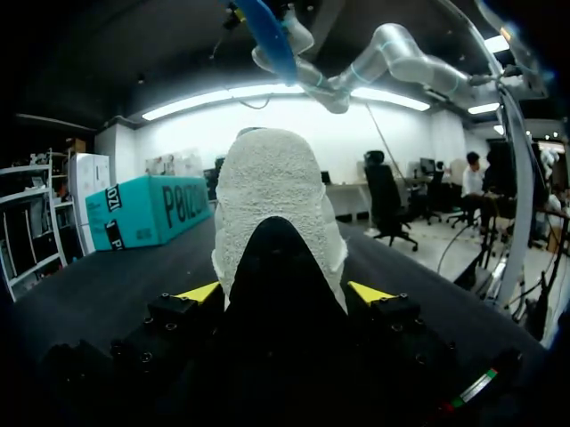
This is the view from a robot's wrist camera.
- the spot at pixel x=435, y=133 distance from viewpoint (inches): 126.1
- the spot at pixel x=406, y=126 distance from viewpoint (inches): 127.1
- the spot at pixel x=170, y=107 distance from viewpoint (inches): 93.4
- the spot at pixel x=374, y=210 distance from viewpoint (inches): 75.2
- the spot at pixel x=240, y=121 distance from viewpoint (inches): 115.4
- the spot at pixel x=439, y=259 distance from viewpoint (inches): 56.0
